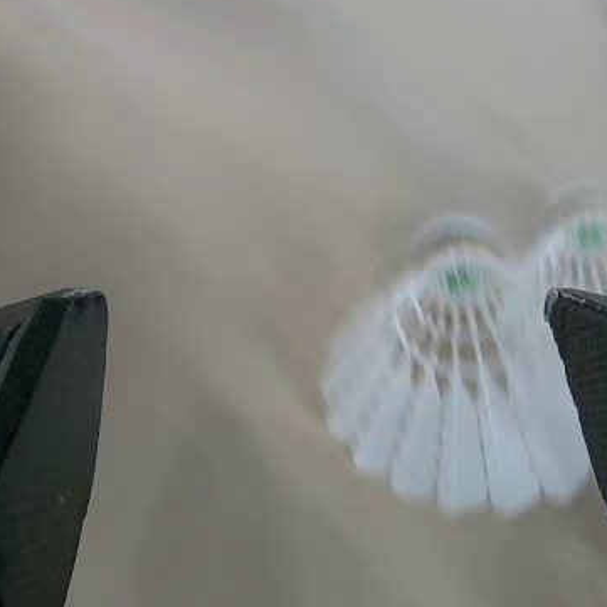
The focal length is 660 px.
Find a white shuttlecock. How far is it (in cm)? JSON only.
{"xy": [448, 394], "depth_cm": 17.8}
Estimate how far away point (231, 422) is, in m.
0.15
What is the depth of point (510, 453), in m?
0.17
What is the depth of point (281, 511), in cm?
13.8
